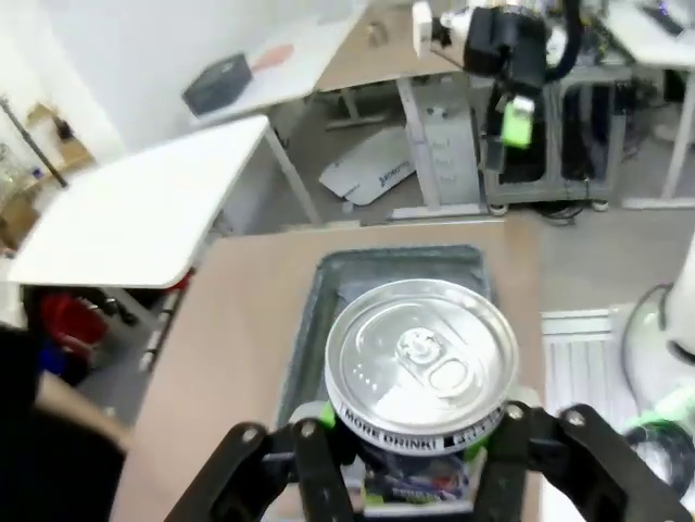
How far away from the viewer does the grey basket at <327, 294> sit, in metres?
approx. 0.525 m
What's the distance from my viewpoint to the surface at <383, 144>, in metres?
approx. 2.234 m
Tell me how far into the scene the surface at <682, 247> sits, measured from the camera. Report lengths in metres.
approx. 1.226 m
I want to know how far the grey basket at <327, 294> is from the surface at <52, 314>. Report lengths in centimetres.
approx. 179.1 cm
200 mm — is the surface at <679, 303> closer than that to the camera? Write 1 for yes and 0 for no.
0
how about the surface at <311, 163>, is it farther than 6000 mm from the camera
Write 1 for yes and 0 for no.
0
